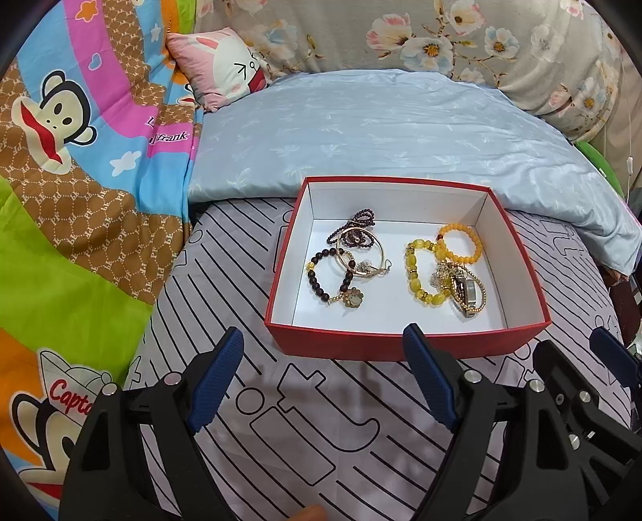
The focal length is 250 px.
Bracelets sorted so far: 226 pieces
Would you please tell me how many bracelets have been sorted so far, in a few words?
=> 226 pieces so far
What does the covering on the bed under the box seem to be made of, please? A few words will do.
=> Soft woven fabric
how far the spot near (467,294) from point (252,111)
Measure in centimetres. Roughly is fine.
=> 64
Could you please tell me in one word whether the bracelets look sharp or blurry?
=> Sharp
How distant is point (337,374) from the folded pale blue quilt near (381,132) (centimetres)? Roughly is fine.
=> 41
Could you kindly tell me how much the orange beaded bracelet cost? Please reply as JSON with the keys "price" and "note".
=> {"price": null, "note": "The price can't be told from the photo."}
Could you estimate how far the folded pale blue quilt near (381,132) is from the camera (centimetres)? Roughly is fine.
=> 40
